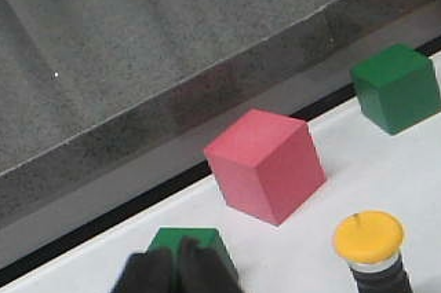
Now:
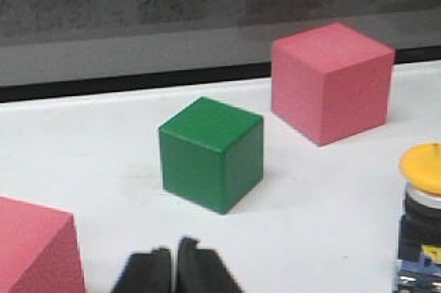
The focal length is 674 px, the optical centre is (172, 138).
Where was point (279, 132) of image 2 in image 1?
[240, 224]
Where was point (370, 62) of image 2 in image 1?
[288, 140]
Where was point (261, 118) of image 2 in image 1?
[215, 231]
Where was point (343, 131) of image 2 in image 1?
[293, 203]
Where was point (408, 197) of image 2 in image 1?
[353, 270]
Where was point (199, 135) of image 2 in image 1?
hidden
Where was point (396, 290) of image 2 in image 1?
out of view
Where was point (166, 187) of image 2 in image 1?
out of view
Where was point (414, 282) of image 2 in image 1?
out of view
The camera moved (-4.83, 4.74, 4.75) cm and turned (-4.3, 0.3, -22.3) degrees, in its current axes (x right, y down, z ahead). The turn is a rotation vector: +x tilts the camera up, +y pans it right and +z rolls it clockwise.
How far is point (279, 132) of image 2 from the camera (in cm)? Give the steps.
Same point in image 1: (240, 224)
Lens distortion: small
Corrected for the turn = (240, 224) rotated by (4.3, -0.3, 22.3) degrees = (208, 193)
Parallax in x = 208 - 279 = -71 px
Pixels from centre = 208 - 172 = 36 px
Depth = (focal length * move right - pixels from centre * move ahead) / parallax = (674 * (-4.83) - 36 * 4.75) / (-71) = (-3255.42 - 171) / (-71) = -3426.42 / (-71) = 48.3 cm
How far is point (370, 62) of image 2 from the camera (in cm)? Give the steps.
Same point in image 1: (288, 140)
Lens distortion: small
Corrected for the turn = (288, 140) rotated by (4.3, -0.3, 22.3) degrees = (285, 134)
Parallax in x = 285 - 370 = -85 px
Pixels from centre = 285 - 172 = 113 px
Depth = (focal length * move right - pixels from centre * move ahead) / parallax = (674 * (-4.83) - 113 * 4.75) / (-85) = (-3255.42 - 536.75) / (-85) = -3792.17 / (-85) = 44.6 cm
